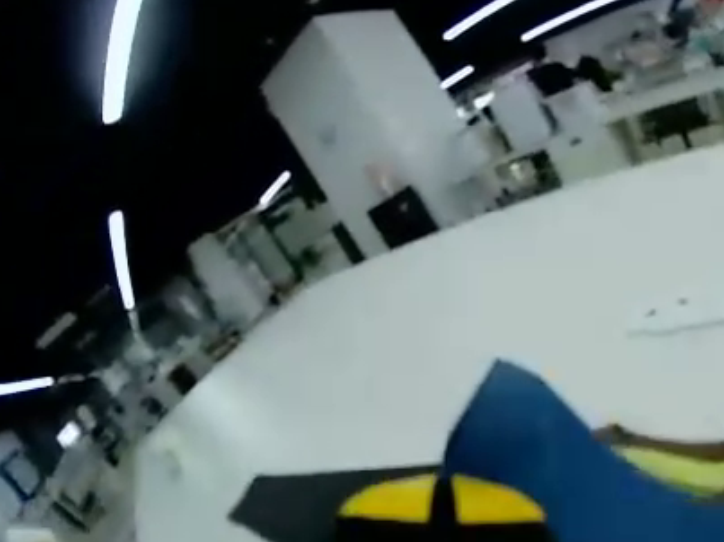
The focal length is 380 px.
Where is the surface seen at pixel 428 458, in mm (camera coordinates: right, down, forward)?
(57, 175, 316)

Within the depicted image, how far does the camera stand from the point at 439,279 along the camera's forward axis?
0.779m

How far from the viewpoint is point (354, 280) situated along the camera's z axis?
1.354 m

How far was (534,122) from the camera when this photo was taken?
200.1 cm

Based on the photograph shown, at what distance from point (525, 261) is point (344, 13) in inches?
118.13

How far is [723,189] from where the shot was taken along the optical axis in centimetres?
37.0

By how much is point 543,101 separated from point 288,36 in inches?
83.84

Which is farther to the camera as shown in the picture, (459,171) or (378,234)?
(378,234)

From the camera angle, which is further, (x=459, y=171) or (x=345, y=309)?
(x=459, y=171)

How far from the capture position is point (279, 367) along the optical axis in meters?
0.917

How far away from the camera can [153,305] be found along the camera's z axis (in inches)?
203.50

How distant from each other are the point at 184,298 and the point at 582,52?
24.344ft

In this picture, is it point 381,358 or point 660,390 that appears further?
point 381,358

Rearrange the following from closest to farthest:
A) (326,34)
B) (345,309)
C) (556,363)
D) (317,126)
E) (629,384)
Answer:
(629,384)
(556,363)
(345,309)
(326,34)
(317,126)

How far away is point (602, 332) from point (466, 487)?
1.004 ft

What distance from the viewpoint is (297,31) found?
2637 mm

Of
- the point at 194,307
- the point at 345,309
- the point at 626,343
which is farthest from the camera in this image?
the point at 194,307

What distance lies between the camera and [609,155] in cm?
173.6

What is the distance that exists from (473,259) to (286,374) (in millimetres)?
486

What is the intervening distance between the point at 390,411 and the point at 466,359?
0.369ft

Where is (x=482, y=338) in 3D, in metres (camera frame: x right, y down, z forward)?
(0.153, 0.086, 0.458)

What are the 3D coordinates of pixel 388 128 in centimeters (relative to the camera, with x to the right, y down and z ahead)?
(16.3, -104.1, 260.7)

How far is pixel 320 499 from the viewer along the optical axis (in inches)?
13.63
